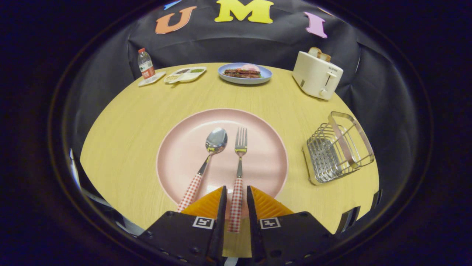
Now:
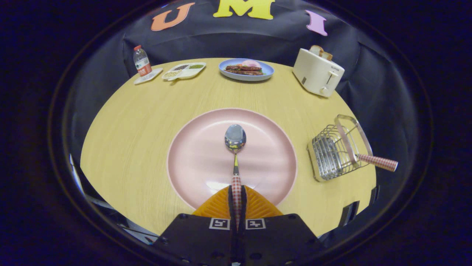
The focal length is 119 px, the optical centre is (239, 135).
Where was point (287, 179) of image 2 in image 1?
[278, 181]
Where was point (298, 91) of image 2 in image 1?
[296, 93]
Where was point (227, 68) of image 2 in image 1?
[225, 72]
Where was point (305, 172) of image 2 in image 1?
[299, 175]
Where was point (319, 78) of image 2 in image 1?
[318, 79]
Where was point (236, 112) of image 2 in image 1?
[229, 113]
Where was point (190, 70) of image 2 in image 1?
[191, 74]
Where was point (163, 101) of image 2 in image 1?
[163, 103]
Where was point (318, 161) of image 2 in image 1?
[313, 163]
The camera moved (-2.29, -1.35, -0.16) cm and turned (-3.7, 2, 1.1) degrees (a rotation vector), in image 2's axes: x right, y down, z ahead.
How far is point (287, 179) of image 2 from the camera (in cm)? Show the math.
In image 1: (278, 181)
Lens distortion: too large to triangulate
Estimated depth ≈ 16.4 cm
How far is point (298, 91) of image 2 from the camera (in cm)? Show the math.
In image 1: (296, 93)
Lens distortion: too large to triangulate
Estimated depth ≈ 35.2 cm
